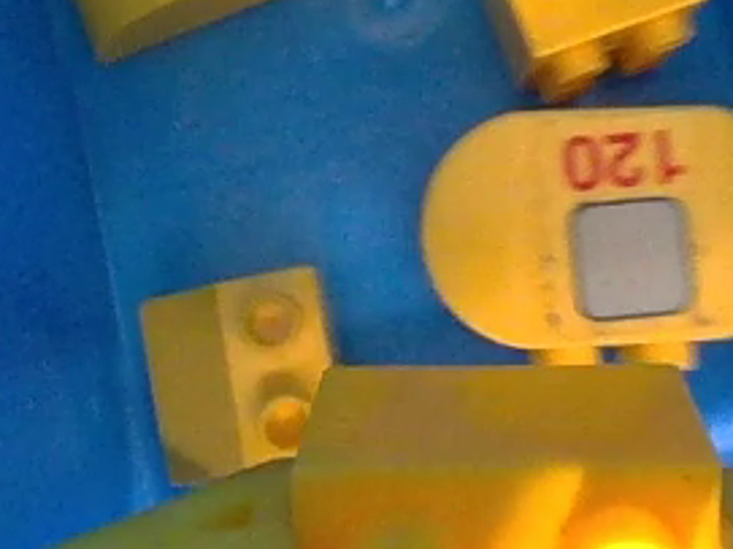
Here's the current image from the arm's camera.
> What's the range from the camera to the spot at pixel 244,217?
20.1 centimeters
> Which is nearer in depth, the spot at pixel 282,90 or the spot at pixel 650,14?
the spot at pixel 650,14
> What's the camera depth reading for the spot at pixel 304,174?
20.0 centimeters
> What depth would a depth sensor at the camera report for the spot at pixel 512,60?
18.8 centimeters
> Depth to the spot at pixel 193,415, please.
17.9 centimeters
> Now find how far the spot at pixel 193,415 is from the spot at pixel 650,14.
9.9 centimeters
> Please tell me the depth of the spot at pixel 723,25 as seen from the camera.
19.1 centimeters
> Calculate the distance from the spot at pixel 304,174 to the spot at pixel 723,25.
8.5 centimeters
